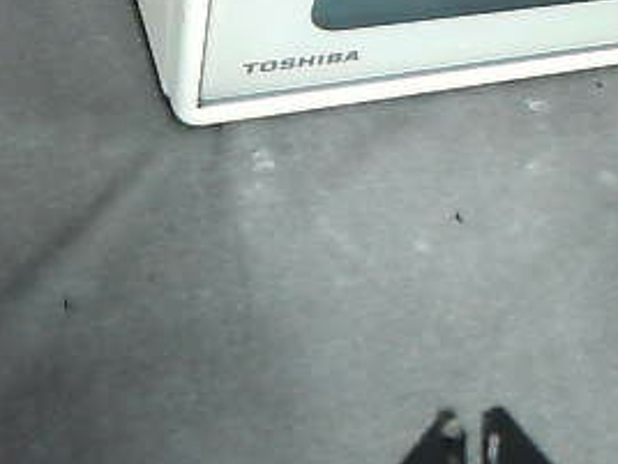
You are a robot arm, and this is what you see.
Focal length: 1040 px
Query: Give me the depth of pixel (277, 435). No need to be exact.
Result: 14 in
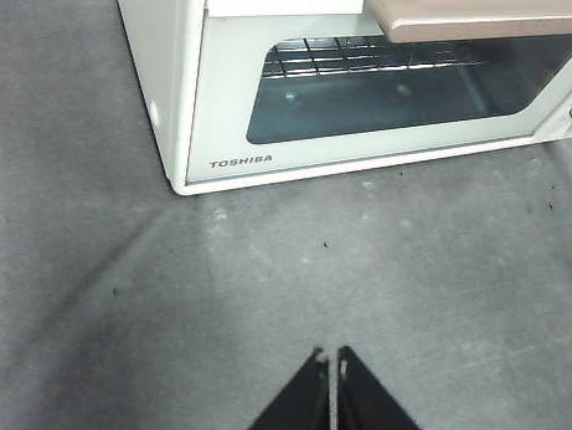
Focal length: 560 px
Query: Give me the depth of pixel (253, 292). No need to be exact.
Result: 15 in
